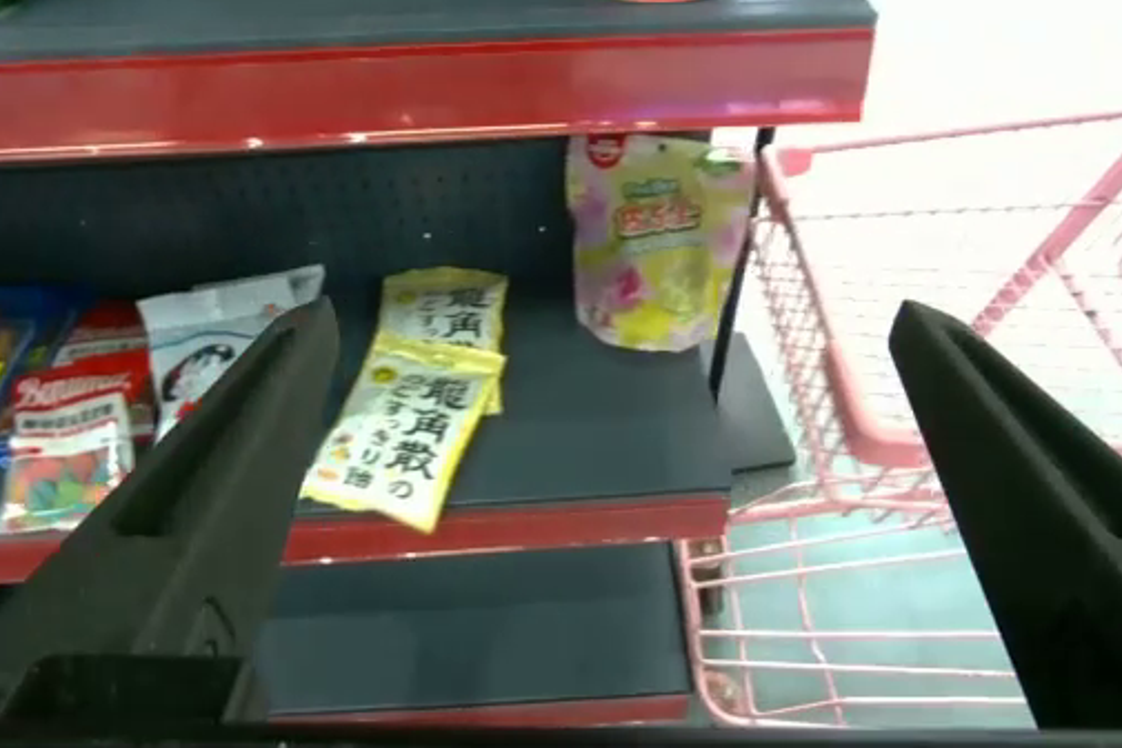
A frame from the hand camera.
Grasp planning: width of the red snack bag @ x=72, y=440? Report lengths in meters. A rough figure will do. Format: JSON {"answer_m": 0.11}
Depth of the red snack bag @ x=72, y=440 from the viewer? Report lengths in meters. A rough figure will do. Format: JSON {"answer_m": 0.65}
